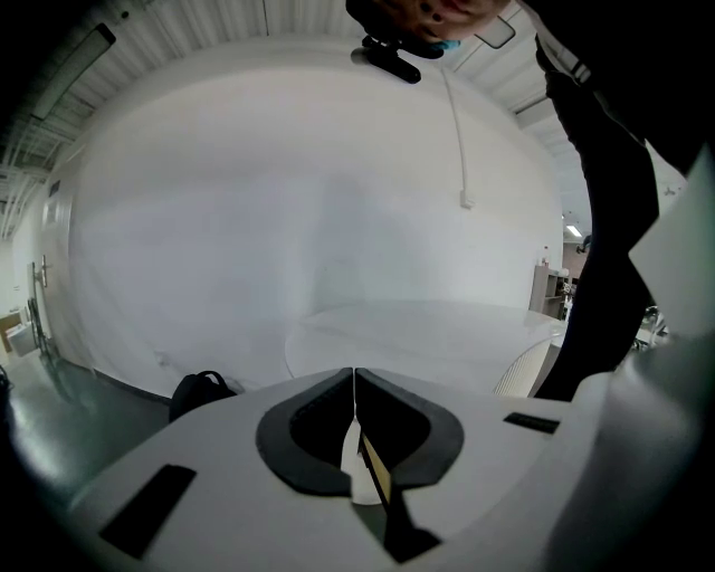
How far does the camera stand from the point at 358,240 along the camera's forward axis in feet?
2.19

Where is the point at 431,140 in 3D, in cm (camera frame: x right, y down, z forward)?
(38.1, -72.5, 64.3)

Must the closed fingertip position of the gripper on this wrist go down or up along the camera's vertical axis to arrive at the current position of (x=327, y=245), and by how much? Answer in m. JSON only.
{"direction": "up", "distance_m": 0.213}

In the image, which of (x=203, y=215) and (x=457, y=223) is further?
(x=457, y=223)

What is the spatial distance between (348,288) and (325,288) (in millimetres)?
92

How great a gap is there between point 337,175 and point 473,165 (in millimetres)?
758

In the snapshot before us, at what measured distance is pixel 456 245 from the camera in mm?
751

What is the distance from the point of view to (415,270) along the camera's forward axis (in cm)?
72.9

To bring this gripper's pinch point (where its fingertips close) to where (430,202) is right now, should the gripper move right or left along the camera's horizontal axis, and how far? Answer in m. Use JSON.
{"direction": "right", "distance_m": 0.338}

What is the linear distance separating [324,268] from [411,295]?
405 millimetres

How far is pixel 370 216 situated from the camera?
0.66 m

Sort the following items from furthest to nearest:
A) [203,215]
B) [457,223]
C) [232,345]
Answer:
[457,223] → [232,345] → [203,215]

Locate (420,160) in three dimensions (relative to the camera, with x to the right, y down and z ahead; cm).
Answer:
(30.4, -58.5, 65.3)

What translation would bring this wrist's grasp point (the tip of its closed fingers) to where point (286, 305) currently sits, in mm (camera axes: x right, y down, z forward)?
(-290, 29, 553)

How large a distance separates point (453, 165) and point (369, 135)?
1.470ft

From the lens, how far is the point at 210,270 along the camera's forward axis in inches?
22.83

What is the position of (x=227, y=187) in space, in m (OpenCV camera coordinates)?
(-0.525, -0.405, 0.537)

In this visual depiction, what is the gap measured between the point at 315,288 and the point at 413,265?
436 millimetres

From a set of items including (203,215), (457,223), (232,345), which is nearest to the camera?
(203,215)

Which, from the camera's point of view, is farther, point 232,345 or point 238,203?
point 232,345

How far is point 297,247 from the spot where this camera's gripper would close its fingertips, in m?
0.61

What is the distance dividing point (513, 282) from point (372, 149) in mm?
1167

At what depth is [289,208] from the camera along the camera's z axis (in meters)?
0.60

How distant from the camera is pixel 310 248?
642mm

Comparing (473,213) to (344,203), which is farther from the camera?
(473,213)

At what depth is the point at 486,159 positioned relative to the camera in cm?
71.3

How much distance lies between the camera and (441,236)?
728 millimetres
